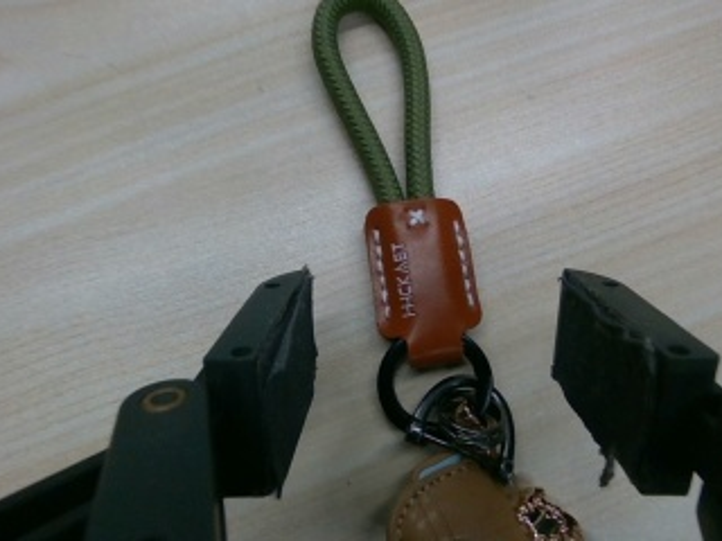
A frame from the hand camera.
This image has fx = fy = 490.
Tell me the distance from the camera to the keychain at <423, 276>. Use a full sentence.
Answer: The z-distance from the camera to the keychain at <423, 276> is 11.7 cm.
Tell me the distance from the camera to the surface at <3, 350>. Use a full sentence.
Answer: The z-distance from the camera to the surface at <3, 350> is 12.4 cm.
Tell me the distance from the camera to the surface at <278, 298>. Use a full sentence.
Answer: The z-distance from the camera to the surface at <278, 298> is 8.5 cm.
Tell me the distance from the camera to the surface at <400, 506>. Use a full sentence.
Answer: The z-distance from the camera to the surface at <400, 506> is 10.7 cm.
Tell me the distance from the camera to the surface at <511, 300>. Use a full sentence.
Answer: The z-distance from the camera to the surface at <511, 300> is 12.8 cm.
Tell me the distance from the camera to the surface at <242, 201>. Use a full sentence.
Answer: The z-distance from the camera to the surface at <242, 201> is 13.1 cm.
What's the distance from my viewpoint to the surface at <420, 77>? Use a full sentence.
Answer: Measured from the camera, the surface at <420, 77> is 13.2 cm away.
Tell me if the surface at <147, 336> is beyond 19 cm from the camera.
Answer: no
